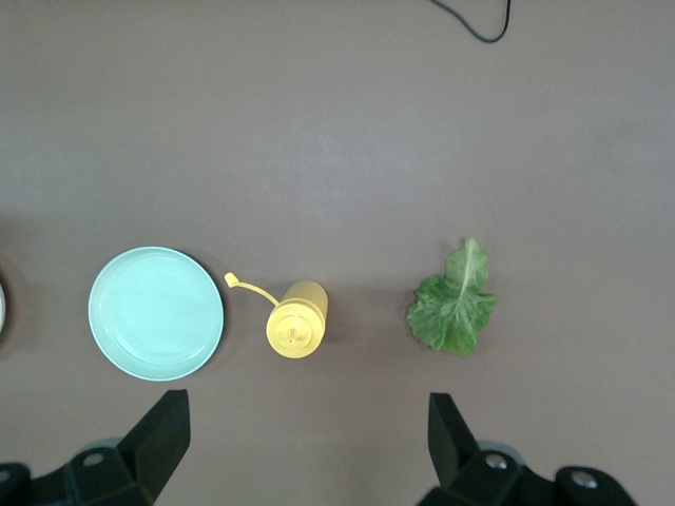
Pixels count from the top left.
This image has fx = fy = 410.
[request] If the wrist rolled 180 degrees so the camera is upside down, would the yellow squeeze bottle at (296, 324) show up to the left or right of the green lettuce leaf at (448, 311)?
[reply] right
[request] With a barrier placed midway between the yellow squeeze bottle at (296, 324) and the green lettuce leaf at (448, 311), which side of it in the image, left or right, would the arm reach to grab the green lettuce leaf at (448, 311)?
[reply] right
